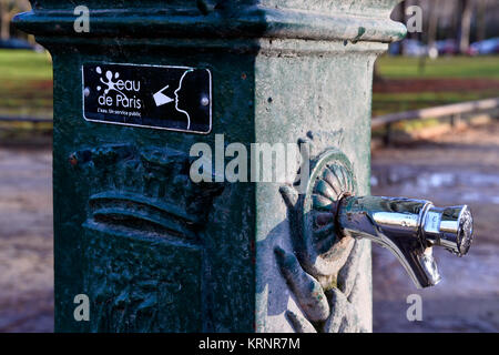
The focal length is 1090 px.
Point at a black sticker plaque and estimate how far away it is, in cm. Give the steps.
Pixel: (149, 97)
Edges: (83, 89), (211, 103)
Size in the image = sqrt((211 - 83)^2 + (103 - 89)^2) = 129 px
Actual size ≈ 10.4 cm
Depth = focal length * actual size / size in the image = 1090 * 10.4 / 129 = 87.9 cm
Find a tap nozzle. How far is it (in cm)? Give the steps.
Pixel: (408, 230)
Edges: (338, 211), (469, 246)
Size in the image = sqrt((469 - 338)^2 + (246 - 211)^2) = 136 px
Actual size ≈ 10.8 cm
Depth = focal length * actual size / size in the image = 1090 * 10.8 / 136 = 86.6 cm
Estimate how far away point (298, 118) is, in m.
0.870
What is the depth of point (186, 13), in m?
0.839
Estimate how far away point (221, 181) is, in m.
0.850
